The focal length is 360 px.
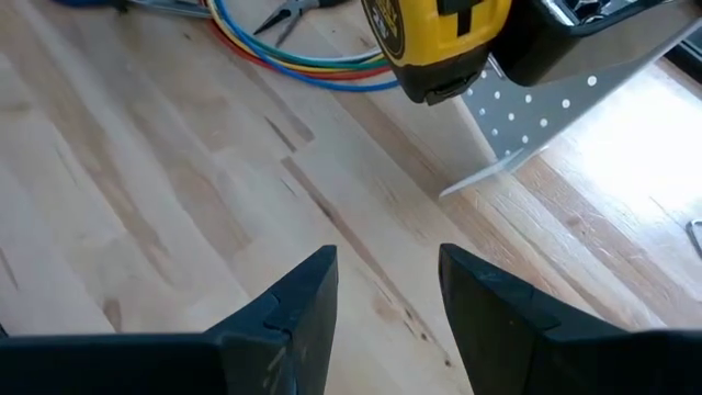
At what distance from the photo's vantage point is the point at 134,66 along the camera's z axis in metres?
0.338

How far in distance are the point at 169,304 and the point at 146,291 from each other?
2.0cm

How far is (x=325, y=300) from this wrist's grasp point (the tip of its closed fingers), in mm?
33

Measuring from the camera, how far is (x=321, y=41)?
384 millimetres

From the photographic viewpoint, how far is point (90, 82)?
324 mm

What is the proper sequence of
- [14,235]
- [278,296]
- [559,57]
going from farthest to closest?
1. [14,235]
2. [559,57]
3. [278,296]

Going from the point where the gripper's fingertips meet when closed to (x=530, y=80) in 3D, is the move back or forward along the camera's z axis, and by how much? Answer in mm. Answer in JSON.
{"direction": "forward", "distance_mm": 63}

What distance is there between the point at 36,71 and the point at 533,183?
0.482 metres

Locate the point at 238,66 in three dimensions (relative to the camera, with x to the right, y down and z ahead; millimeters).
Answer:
(-120, -133, 356)

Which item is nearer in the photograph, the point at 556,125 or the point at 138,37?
the point at 556,125

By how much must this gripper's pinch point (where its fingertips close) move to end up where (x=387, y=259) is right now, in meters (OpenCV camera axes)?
(0.015, 0.034, 0.193)

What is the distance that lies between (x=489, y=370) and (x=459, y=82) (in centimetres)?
15.0

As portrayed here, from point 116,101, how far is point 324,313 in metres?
0.340

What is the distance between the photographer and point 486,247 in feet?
1.052

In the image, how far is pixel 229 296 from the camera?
0.894 feet

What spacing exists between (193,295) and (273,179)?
114mm

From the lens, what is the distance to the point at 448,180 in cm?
34.2

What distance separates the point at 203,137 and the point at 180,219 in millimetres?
79

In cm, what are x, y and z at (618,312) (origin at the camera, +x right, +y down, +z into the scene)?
(23.4, 10.2, 31.5)

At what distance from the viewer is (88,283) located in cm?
26.1

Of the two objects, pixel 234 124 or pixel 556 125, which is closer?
pixel 556 125

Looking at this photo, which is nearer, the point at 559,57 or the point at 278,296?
the point at 278,296

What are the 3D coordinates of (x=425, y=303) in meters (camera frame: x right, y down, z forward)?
(0.056, 0.087, 0.293)

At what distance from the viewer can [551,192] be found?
1.159 feet

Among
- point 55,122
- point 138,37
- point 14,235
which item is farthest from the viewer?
point 138,37

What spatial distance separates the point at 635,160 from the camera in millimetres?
386

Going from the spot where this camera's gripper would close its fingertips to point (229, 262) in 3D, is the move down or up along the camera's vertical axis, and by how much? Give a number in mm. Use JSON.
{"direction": "down", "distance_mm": 33}
